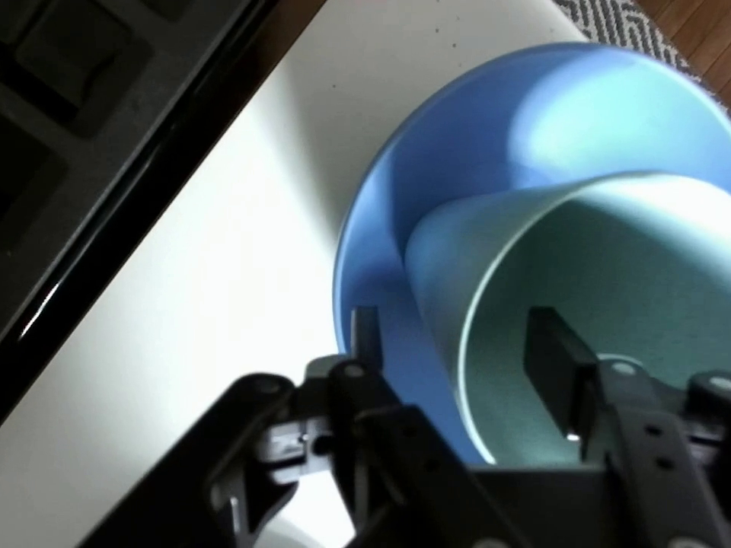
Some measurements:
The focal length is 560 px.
Where along the depth axis is the bowl at (450, 138), counting from the camera?
Answer: 0.228 m.
Relative to the camera, is the cup at (685, 275) nearer than the spot at pixel (729, 72)? Return a boolean.
Answer: True
Could you check which is nearer to the camera, the spot at pixel (709, 75) or the spot at pixel (445, 26)?
Answer: The spot at pixel (445, 26).
